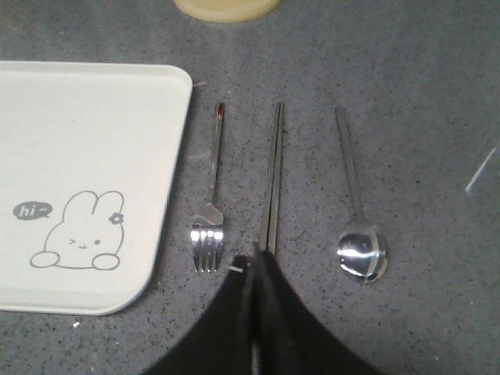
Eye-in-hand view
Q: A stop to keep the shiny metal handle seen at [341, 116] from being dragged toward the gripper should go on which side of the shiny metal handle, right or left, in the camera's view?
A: Left
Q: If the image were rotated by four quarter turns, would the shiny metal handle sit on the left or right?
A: Right
